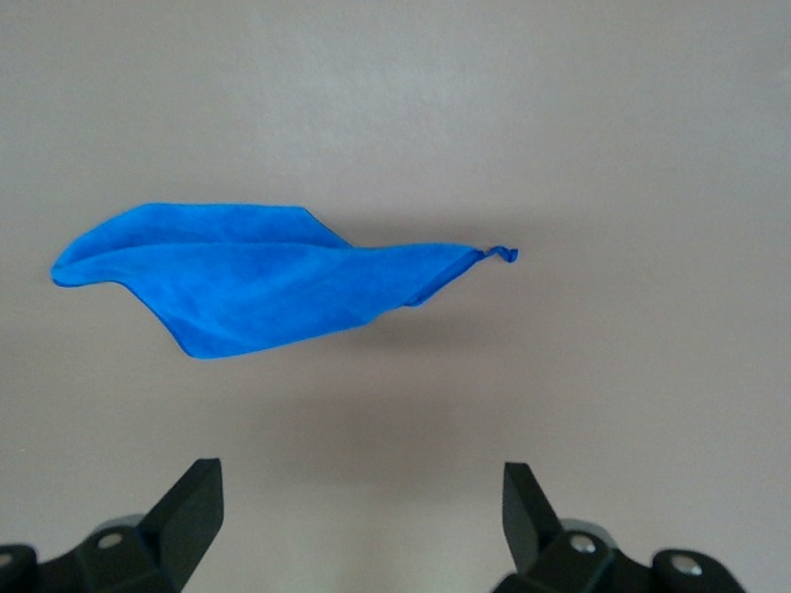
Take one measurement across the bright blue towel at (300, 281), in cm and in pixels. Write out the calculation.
Actual span ≈ 37.9 cm
Opposite edges: (54, 281), (450, 281)
Span in the image = 450 - 54 = 396 px
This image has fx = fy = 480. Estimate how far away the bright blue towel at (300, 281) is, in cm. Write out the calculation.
Depth = focal length · actual span / span in the image = 480 · 37.9 / 396 = 45.9 cm
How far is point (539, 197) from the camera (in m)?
0.45
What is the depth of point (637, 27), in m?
0.41
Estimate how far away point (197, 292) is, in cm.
46.2
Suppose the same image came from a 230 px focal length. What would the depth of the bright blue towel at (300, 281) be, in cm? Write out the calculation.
Depth = focal length · actual span / span in the image = 230 · 37.9 / 396 = 22.0 cm
